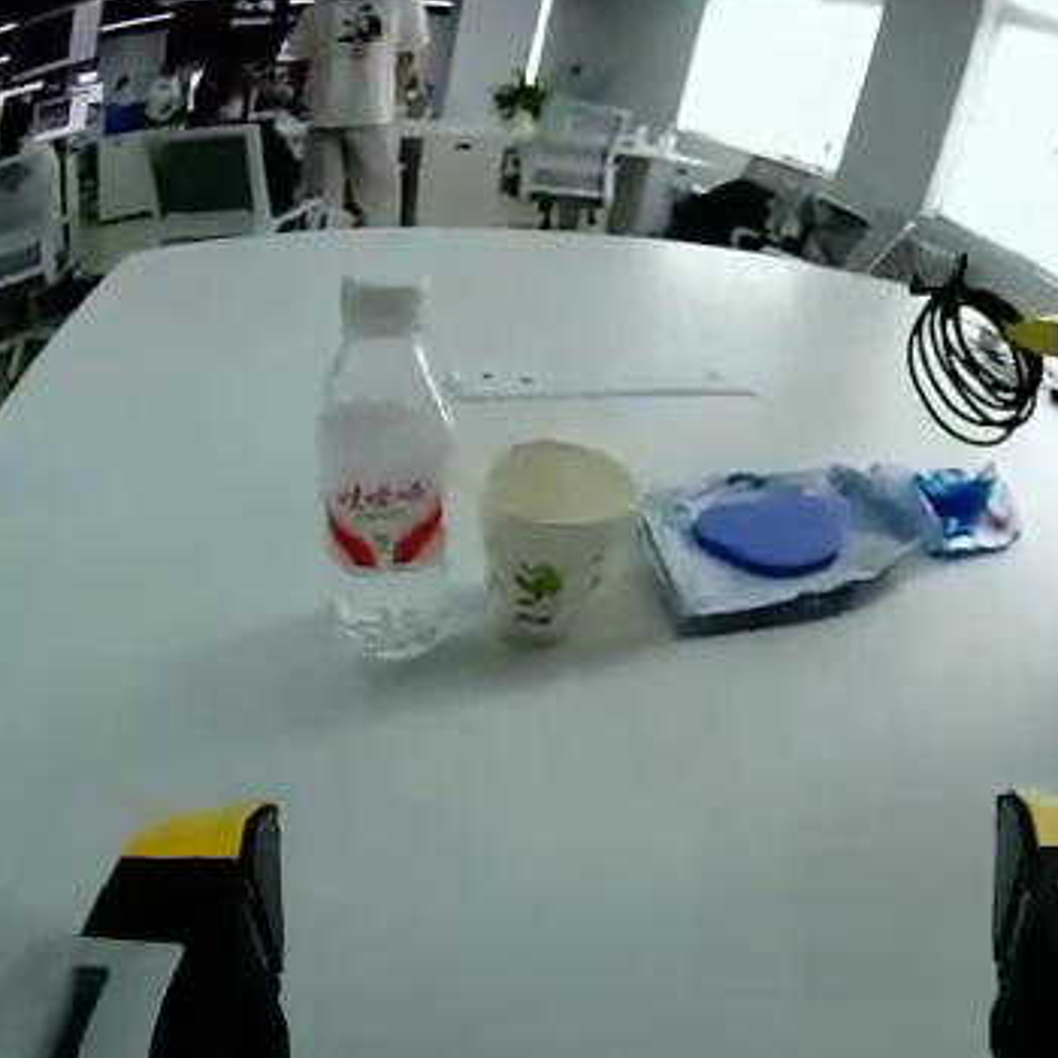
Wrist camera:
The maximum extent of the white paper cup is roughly 9.2 centimetres.
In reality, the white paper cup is 6.0 centimetres wide.
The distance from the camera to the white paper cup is 28.7 centimetres.
